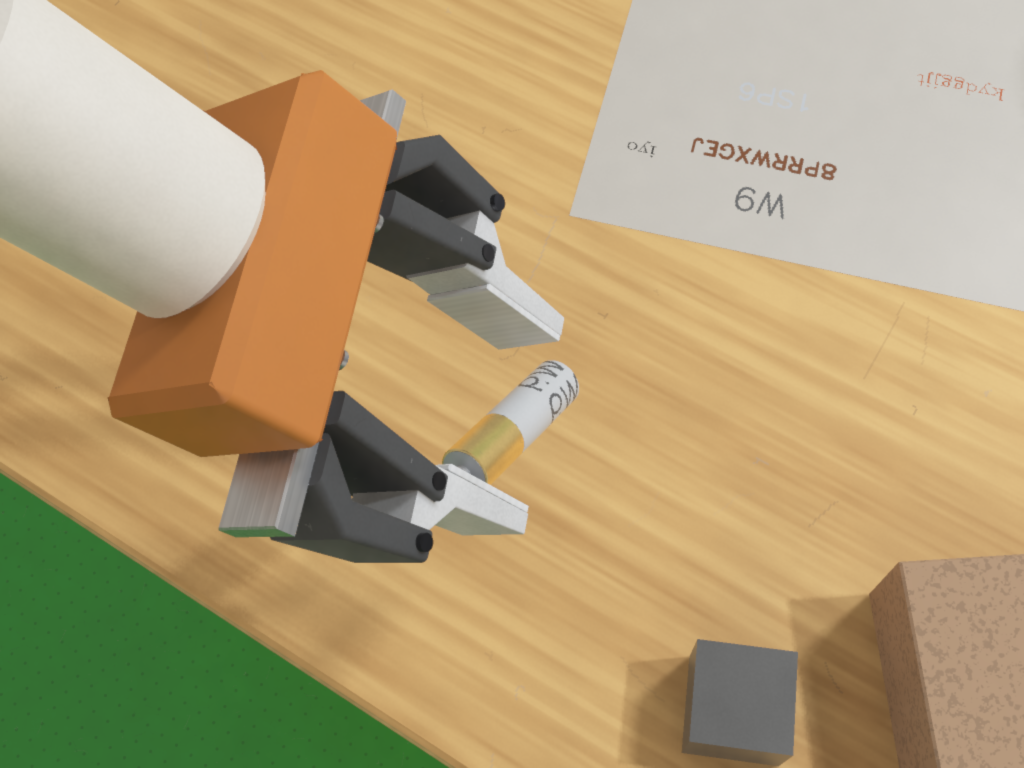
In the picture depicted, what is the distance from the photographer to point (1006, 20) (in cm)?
50.3

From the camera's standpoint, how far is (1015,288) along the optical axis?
45.3 centimetres

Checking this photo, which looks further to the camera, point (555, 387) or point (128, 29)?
point (128, 29)

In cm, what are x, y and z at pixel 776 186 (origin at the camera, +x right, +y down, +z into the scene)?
(10.4, -7.7, 47.5)

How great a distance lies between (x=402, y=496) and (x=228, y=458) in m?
0.171

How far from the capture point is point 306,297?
9.85 inches

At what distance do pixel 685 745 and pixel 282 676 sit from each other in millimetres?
909

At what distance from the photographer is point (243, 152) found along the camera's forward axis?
244mm

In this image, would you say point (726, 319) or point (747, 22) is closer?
point (726, 319)

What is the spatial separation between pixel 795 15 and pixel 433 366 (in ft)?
0.712

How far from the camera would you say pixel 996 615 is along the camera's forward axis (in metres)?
0.363

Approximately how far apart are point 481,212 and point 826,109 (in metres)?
0.232

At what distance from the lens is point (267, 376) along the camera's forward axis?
240 mm

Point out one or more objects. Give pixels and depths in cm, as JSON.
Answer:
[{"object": "block", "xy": [740, 703], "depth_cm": 37.0}]

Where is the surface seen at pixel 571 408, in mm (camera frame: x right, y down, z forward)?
(22, 9, 441)

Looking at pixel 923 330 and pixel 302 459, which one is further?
pixel 923 330

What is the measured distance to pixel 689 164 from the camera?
1.579ft

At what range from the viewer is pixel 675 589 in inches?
16.26
